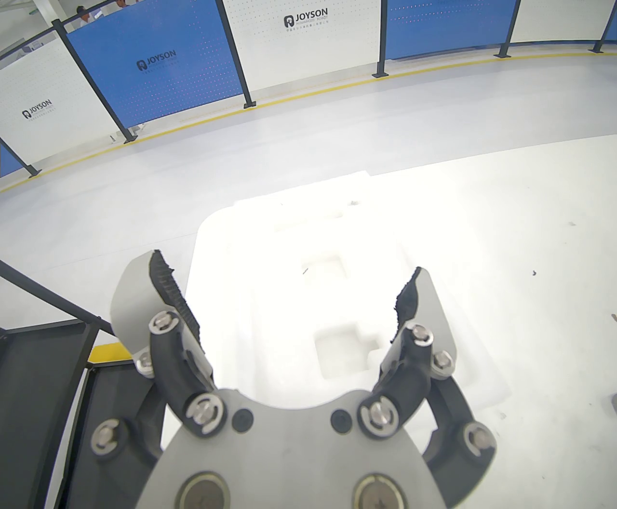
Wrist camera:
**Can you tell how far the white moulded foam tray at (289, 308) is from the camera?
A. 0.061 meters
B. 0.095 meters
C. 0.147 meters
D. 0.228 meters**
D.

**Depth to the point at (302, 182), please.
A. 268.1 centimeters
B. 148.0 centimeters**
B.

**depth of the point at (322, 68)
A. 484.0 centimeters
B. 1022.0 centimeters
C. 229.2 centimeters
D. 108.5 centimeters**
C.

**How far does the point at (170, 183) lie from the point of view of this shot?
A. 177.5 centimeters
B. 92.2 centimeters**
A.

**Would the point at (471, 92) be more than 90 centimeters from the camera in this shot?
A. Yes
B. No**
A.

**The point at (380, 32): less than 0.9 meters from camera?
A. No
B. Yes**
A.

